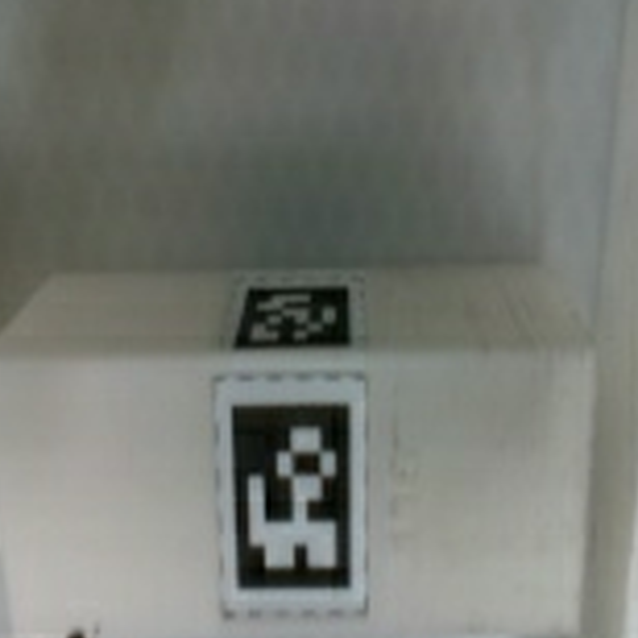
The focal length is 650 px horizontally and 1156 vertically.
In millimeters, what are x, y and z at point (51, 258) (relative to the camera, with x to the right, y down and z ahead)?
(-56, -7, 139)

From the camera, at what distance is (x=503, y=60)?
0.422 ft

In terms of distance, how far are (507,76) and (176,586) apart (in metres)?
0.083

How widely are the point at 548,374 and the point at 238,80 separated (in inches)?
2.65

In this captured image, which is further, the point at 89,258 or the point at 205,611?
the point at 89,258

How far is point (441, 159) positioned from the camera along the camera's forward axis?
0.132 m

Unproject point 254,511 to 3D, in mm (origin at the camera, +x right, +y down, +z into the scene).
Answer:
(-11, 19, 113)

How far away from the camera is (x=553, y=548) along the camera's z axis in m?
0.111

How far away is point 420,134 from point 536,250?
0.028 meters

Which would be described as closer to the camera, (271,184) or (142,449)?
(142,449)

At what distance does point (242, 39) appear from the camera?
0.428 feet

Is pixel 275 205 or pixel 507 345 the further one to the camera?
pixel 275 205

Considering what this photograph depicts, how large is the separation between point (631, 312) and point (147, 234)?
0.316ft

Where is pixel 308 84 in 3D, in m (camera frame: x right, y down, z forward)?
(-0.002, -0.026, 0.131)

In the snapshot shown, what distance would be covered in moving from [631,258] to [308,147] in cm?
6.4

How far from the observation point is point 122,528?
0.114 m

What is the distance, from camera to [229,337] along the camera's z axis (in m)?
0.114

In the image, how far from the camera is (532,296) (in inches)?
4.89

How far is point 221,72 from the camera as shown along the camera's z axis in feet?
0.432

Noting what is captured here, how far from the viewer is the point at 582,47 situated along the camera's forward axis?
127 millimetres
